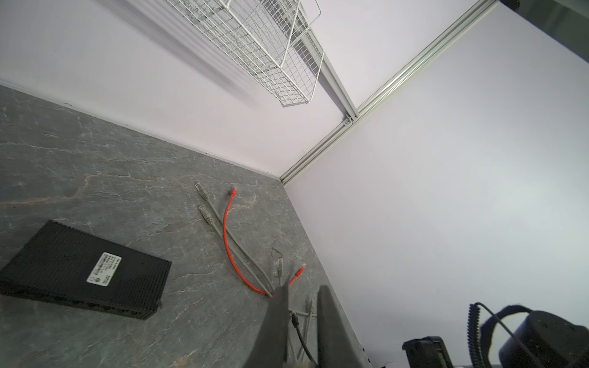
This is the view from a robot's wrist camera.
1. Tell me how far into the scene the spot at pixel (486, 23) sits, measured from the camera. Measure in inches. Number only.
27.3
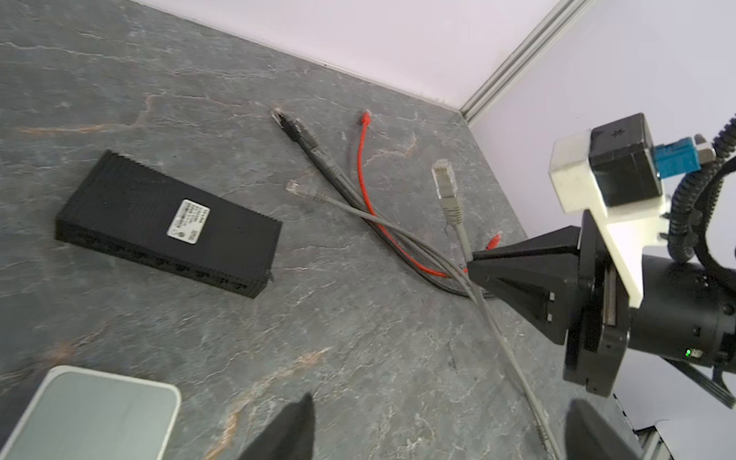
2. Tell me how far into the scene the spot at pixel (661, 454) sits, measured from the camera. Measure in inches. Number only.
23.5
